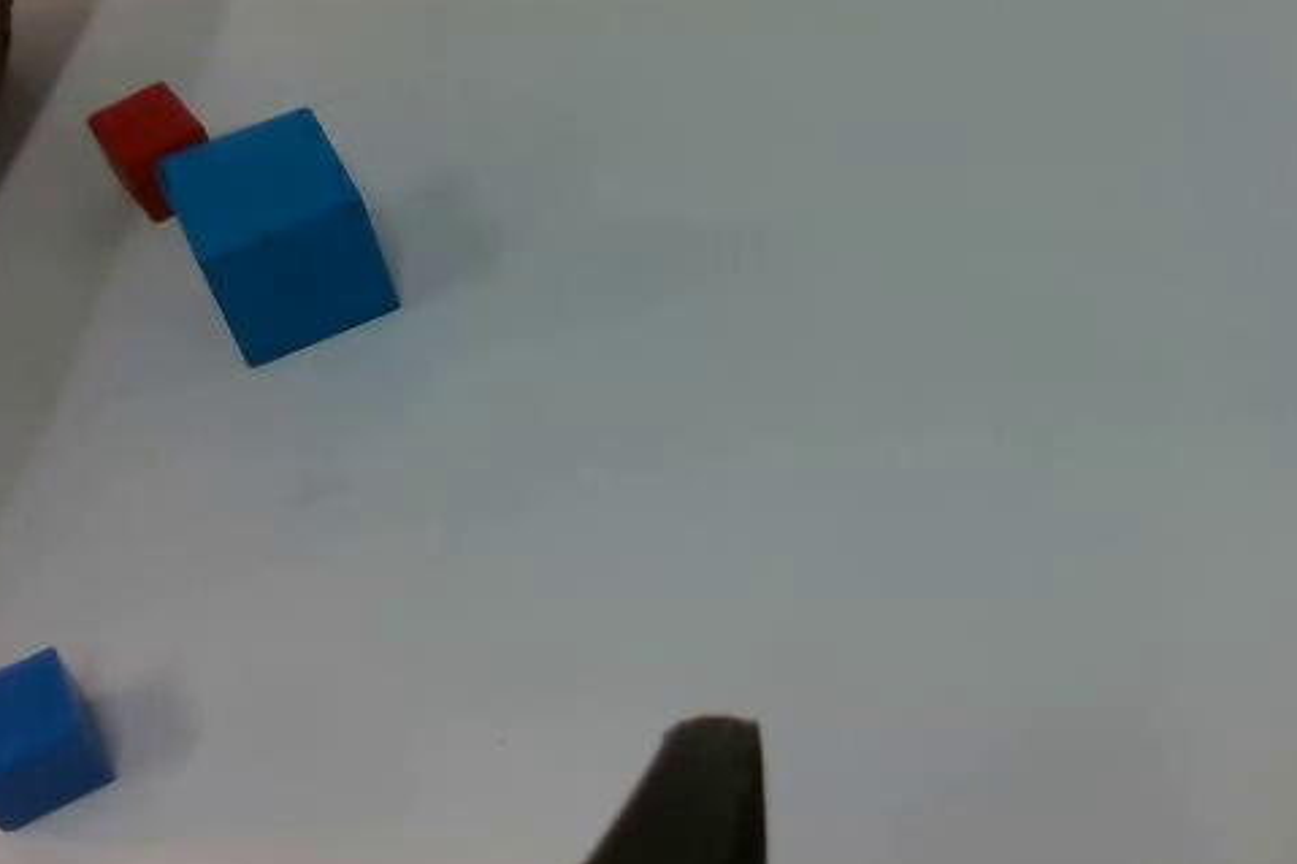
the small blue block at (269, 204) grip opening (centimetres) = 4.8
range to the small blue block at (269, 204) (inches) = 19.1
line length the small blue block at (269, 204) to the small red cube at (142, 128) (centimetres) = 8.9
